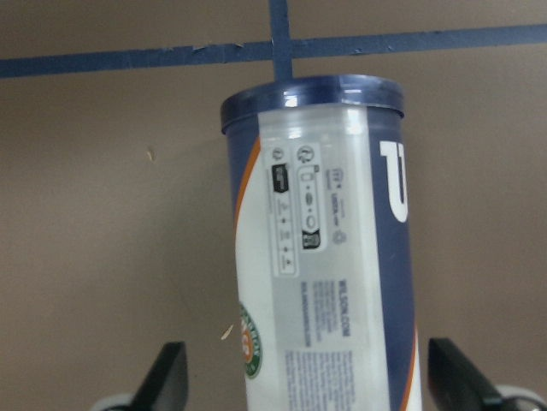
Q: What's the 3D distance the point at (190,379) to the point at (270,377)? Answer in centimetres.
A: 9.1
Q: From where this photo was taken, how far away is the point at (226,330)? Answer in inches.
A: 8.2
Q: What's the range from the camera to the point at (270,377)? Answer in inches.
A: 5.4
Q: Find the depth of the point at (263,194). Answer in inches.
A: 5.2
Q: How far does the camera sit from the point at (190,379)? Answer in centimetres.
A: 21.0
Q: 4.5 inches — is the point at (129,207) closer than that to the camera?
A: nope
